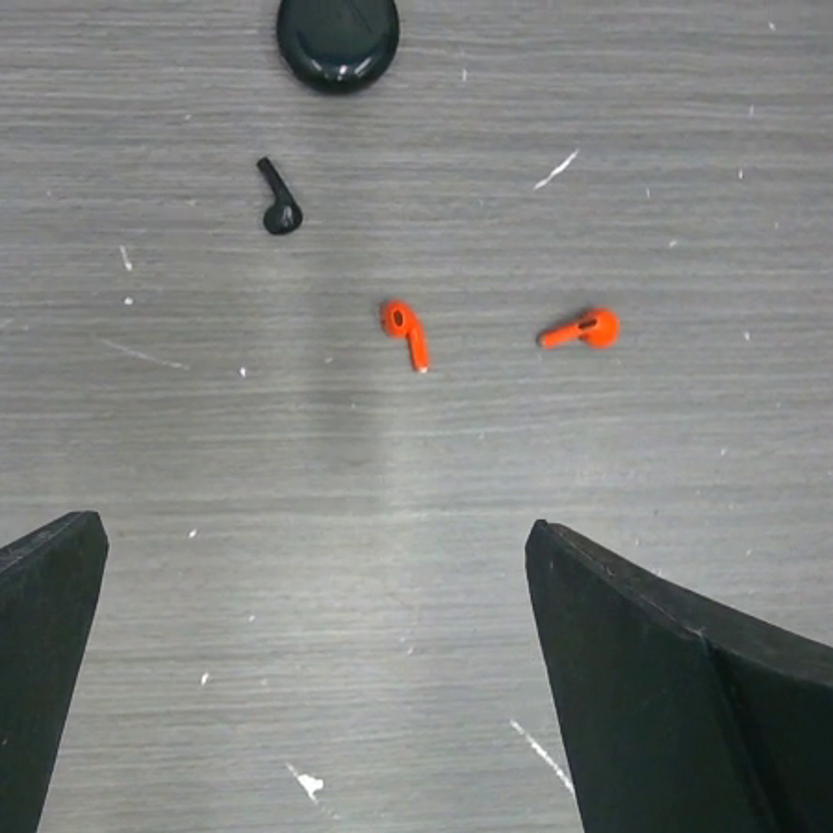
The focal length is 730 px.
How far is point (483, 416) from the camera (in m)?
0.32
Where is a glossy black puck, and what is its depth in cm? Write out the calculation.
Location: (336, 45)
Opposite edges: (279, 46), (397, 46)
Apparent span = 397 − 279 = 118 px
Real span ≈ 4.7 cm
Depth = focal length × real span ÷ apparent span = 730 × 4.7 ÷ 118 = 29.1 cm
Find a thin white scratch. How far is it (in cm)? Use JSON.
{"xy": [518, 728], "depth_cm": 33.3}
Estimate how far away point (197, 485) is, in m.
0.31
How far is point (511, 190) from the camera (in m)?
0.31
